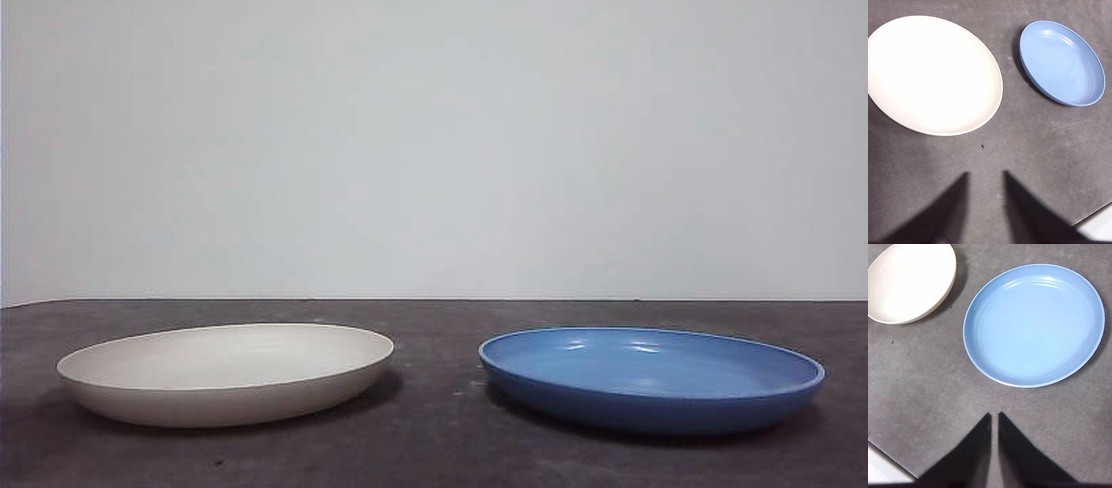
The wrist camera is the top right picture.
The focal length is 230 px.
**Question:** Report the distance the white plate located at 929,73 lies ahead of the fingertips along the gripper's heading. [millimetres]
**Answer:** about 252 millimetres

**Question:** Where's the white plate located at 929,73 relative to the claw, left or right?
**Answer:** left

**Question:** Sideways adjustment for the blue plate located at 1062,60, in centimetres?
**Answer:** right 15.8 centimetres

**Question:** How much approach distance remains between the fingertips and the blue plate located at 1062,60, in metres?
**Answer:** about 0.399 metres

